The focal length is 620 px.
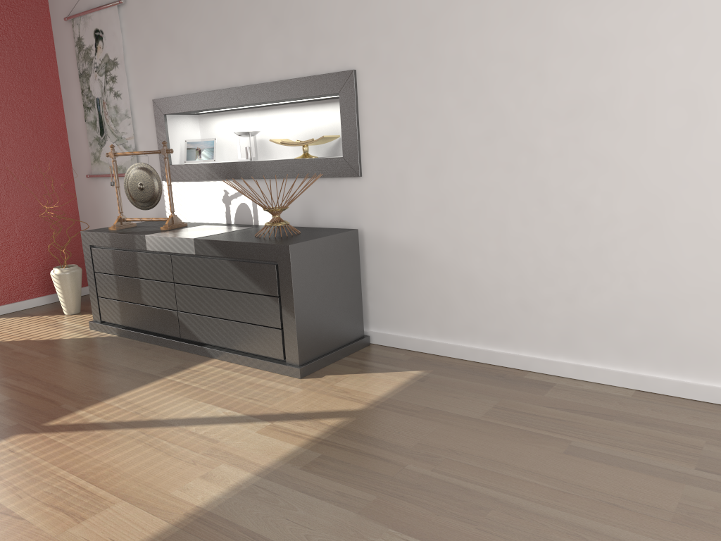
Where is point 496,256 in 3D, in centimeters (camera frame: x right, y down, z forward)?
(60, -6, 275)

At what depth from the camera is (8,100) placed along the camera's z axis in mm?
4291

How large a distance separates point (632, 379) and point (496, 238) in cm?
79

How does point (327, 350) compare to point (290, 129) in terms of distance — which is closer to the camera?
point (327, 350)

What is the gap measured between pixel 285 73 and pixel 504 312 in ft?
5.48

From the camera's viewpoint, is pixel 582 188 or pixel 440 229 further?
pixel 440 229

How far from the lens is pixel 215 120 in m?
4.02

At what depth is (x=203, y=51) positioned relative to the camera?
3610 millimetres

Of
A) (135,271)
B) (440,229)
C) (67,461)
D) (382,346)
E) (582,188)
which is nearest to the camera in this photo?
(67,461)

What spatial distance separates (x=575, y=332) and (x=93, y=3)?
3.69m

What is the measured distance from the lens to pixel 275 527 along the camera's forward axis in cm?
171

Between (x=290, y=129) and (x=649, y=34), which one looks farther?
(x=290, y=129)

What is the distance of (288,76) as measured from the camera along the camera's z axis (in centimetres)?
326

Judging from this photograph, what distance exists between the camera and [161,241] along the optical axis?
3259mm

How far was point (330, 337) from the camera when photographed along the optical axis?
2990 mm

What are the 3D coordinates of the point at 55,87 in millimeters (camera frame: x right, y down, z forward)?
(-2216, -1330, 4544)

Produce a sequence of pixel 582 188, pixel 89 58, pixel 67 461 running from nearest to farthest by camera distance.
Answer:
pixel 67 461 < pixel 582 188 < pixel 89 58

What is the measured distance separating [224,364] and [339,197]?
1.02 meters

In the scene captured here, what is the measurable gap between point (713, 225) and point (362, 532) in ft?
5.31

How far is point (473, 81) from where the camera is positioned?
105 inches

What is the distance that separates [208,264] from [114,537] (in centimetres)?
156

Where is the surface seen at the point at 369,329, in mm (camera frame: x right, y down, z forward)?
(46, 307, 3264)

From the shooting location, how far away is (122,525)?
1762 mm
